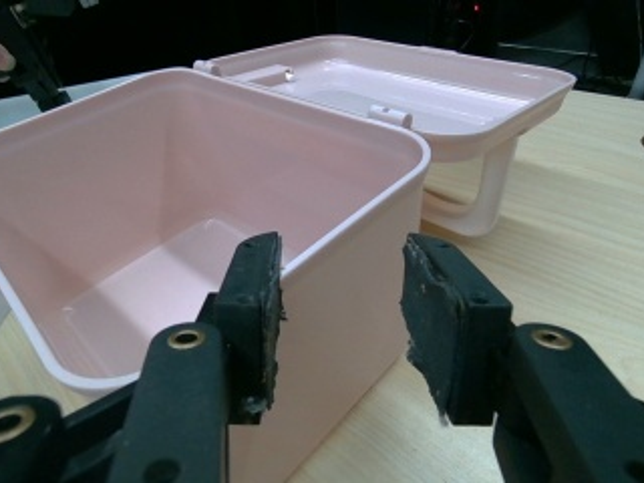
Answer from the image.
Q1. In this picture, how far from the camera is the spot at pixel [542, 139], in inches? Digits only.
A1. 16.3

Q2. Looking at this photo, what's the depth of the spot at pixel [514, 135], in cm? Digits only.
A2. 25.5

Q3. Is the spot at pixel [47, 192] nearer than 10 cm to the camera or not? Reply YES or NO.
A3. NO.

